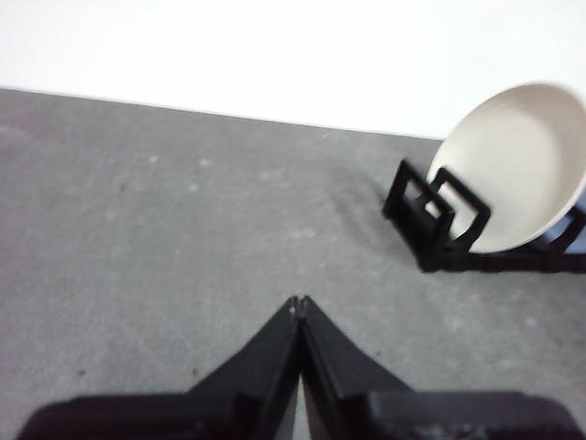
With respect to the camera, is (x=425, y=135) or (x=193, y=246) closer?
(x=193, y=246)

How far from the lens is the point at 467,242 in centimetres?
46.3

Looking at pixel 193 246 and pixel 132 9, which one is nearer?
pixel 193 246

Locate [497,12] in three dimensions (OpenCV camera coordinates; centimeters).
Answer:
(35.3, -35.9, 74.7)

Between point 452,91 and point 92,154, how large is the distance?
2.099ft

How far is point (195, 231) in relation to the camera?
44.0 centimetres

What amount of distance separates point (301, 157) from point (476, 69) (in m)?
0.407

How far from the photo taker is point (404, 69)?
0.773 meters

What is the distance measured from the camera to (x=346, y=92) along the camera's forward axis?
2.542 ft

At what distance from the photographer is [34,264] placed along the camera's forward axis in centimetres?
35.7

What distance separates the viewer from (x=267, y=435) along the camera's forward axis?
0.080 m

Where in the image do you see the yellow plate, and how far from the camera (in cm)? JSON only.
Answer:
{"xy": [521, 167], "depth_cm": 48.8}

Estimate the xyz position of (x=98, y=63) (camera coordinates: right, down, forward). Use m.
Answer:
(-0.295, -0.238, 0.662)

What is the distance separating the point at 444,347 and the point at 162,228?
0.288m

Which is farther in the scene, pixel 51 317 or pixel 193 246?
pixel 193 246

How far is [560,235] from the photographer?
510 millimetres

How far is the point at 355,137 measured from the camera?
782mm

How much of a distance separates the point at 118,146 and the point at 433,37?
0.552 metres

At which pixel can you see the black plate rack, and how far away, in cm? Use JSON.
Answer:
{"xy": [430, 217], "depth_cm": 47.9}
